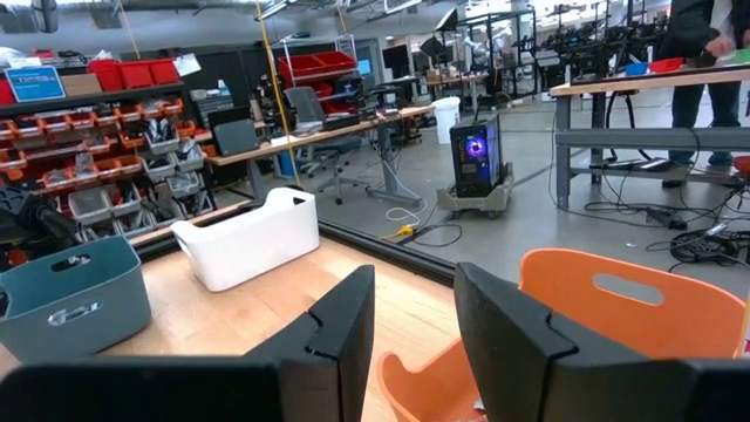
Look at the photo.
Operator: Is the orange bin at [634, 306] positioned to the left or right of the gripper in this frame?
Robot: right
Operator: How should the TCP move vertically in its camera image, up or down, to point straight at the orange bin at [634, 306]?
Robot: down
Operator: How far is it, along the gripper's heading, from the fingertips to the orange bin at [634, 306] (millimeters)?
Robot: approximately 141 mm
